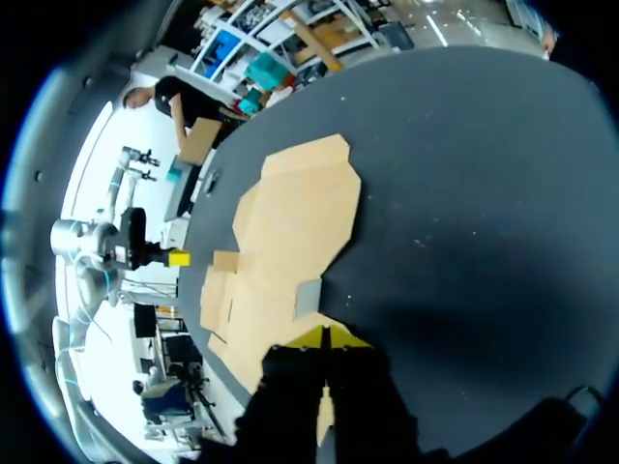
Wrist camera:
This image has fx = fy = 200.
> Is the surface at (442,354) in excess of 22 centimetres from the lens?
no
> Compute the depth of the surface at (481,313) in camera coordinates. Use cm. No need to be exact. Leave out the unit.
11
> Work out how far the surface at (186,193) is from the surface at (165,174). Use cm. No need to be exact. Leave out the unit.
195
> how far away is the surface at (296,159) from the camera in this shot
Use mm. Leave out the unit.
283
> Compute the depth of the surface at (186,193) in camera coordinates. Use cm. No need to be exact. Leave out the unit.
107
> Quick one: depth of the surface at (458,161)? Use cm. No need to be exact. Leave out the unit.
14
